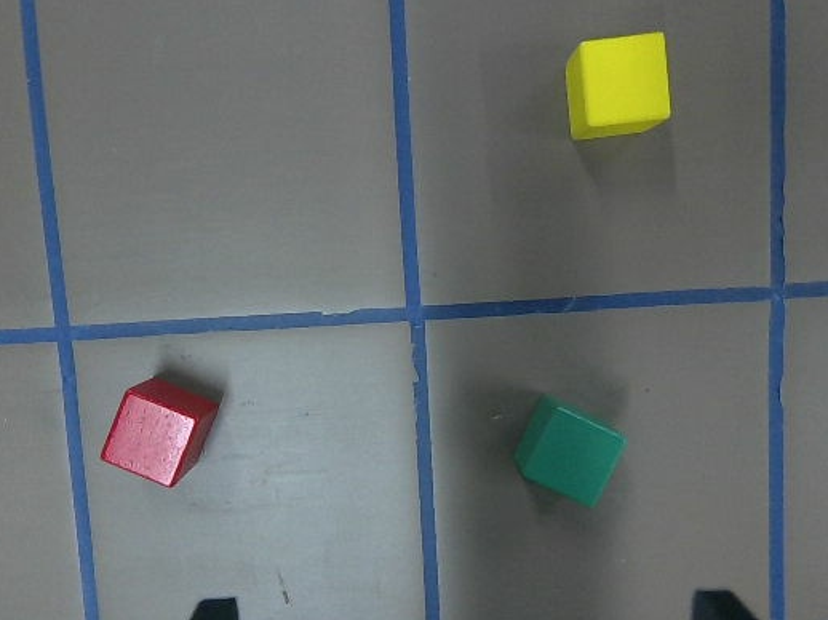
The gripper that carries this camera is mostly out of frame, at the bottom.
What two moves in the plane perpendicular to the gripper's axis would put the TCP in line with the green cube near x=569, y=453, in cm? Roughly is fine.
right by 9, down by 4
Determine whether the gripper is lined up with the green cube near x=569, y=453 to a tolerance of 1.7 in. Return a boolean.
False
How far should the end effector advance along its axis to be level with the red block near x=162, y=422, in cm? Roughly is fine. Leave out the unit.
30
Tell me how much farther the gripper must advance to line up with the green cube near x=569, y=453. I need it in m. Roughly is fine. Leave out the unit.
0.29
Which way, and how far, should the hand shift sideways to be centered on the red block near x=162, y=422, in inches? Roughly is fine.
left by 6
